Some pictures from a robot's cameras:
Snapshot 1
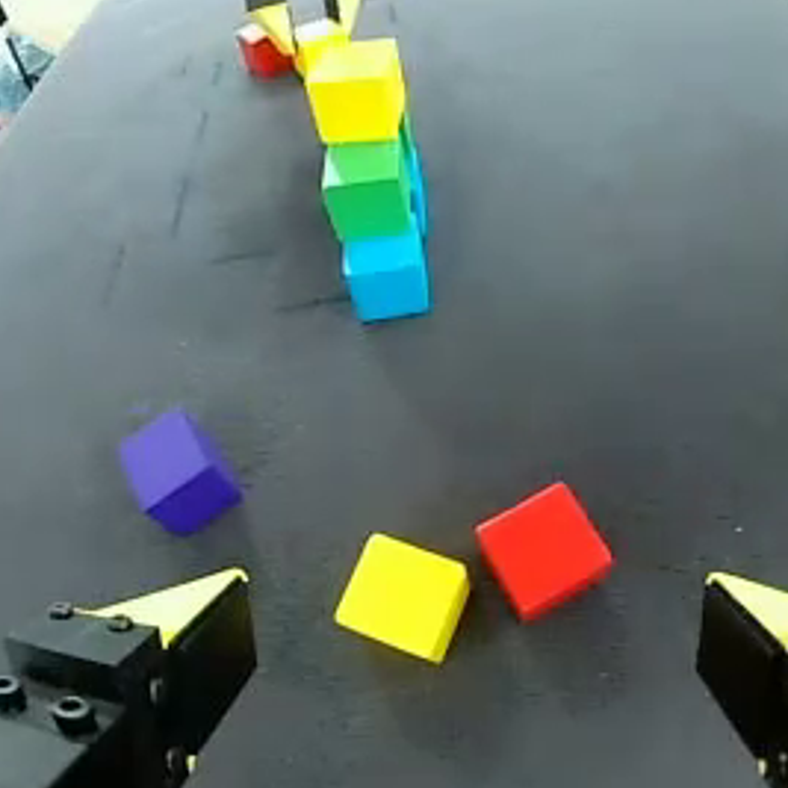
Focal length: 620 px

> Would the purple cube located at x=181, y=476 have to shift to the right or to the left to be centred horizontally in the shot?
Right.
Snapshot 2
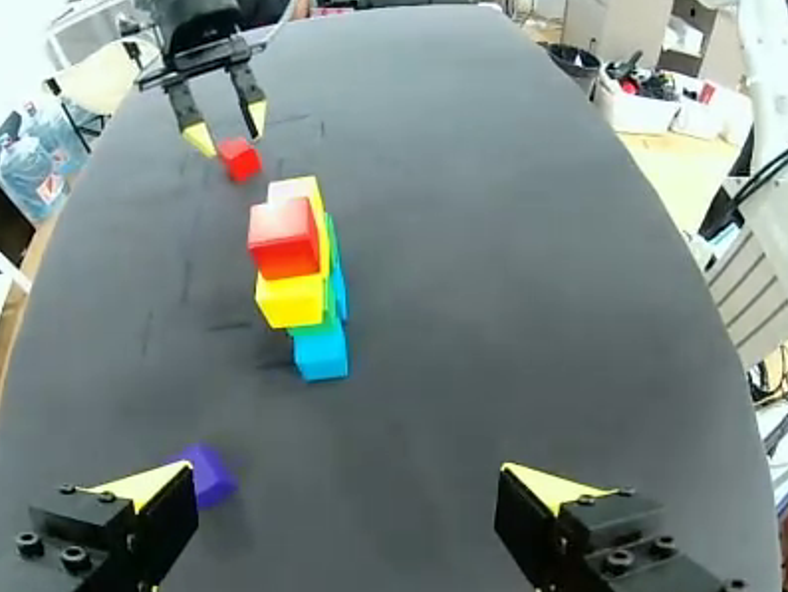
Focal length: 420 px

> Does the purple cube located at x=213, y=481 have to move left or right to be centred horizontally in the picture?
Right.
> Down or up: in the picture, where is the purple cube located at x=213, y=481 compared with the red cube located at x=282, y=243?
Down.
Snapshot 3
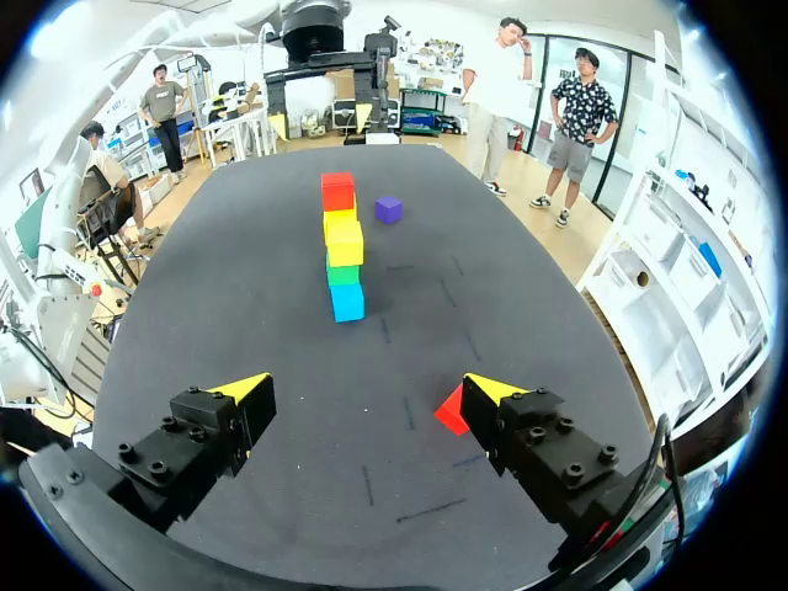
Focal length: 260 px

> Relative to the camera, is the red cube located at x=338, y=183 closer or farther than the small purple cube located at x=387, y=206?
Closer.
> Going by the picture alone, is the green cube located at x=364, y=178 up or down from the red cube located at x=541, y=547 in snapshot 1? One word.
Up.
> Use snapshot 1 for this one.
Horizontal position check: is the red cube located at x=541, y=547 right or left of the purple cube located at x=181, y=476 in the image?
Right.
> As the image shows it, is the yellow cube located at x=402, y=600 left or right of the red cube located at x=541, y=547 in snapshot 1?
Left.
